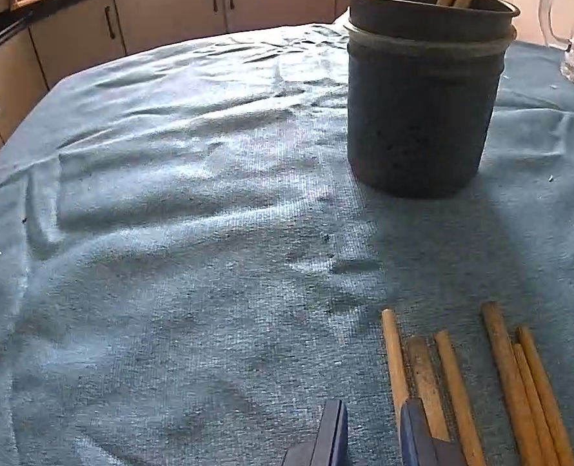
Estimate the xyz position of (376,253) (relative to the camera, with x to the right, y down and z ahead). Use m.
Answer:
(0.040, 0.009, 0.177)

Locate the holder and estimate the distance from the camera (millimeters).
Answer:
[422, 93], 159 millimeters

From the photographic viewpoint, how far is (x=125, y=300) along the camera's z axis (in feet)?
0.568

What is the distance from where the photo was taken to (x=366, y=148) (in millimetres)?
198

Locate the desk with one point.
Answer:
(151, 265)

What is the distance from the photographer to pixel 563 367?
0.126 meters

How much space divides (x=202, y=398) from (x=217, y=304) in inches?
1.65

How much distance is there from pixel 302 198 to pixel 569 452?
0.557 ft

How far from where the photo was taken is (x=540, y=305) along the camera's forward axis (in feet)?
0.486

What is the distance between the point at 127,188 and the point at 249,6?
48.15 inches

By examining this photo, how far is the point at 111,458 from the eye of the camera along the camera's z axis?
0.400 ft

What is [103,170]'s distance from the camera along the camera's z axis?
253 millimetres

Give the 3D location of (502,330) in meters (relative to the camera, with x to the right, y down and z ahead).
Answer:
(0.084, 0.037, 0.136)

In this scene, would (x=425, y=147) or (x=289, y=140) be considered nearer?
(x=425, y=147)

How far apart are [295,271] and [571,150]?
0.737 ft

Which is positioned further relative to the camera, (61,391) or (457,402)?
(61,391)

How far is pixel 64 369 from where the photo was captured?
0.493 feet

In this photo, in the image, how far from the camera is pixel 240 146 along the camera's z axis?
0.248 m

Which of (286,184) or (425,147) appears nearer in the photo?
(425,147)
